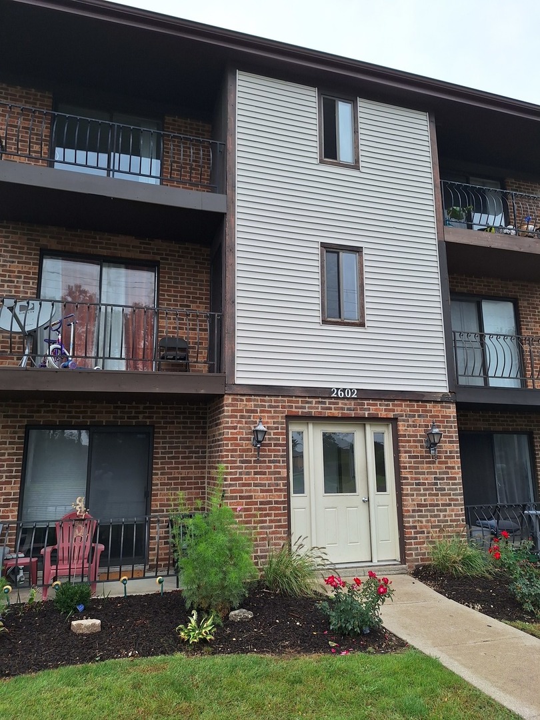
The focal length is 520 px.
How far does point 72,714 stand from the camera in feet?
11.8

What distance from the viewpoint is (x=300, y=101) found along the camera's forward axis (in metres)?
8.98

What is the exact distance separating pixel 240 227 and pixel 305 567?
5.08 metres

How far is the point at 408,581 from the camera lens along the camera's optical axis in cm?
746

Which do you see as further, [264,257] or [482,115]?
[482,115]

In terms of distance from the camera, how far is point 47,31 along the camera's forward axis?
7930mm

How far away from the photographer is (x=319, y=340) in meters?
8.27

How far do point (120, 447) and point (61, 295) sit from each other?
2661mm

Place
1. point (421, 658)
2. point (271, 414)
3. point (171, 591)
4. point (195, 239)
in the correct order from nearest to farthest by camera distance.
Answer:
point (421, 658)
point (171, 591)
point (271, 414)
point (195, 239)

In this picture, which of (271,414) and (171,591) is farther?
(271,414)

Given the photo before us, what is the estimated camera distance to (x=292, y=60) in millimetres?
8633

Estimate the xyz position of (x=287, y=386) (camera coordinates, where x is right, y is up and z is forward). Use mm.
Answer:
(260, -402, 7945)

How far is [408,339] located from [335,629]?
5.06 meters

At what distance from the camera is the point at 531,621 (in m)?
5.88

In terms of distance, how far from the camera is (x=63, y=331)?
838cm

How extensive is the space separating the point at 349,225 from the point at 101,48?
4.86 m

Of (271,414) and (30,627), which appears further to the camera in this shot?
(271,414)

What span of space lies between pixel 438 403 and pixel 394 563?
105 inches

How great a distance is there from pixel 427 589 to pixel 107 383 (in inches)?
205

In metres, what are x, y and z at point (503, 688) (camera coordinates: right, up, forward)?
(1.87, -2.63, 4.17)

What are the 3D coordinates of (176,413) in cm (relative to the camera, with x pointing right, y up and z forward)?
(-158, -90, 880)

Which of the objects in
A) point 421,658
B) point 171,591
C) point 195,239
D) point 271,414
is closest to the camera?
point 421,658

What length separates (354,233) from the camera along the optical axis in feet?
29.2
